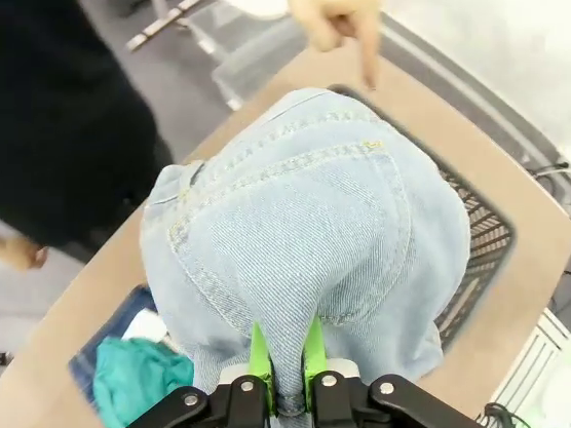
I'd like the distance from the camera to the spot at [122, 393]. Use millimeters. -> 382
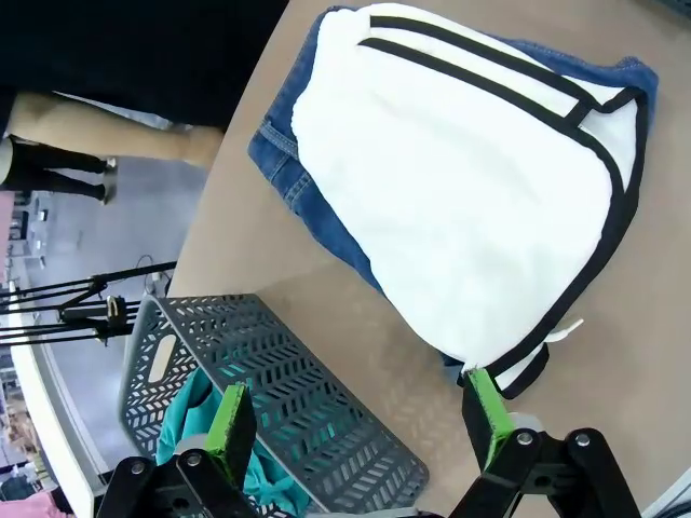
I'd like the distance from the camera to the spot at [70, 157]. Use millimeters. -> 2100
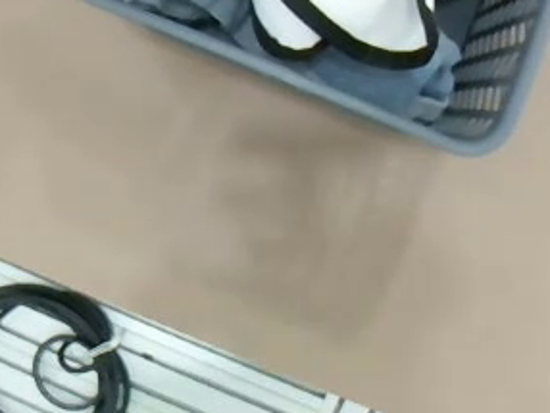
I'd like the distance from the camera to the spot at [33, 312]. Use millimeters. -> 581
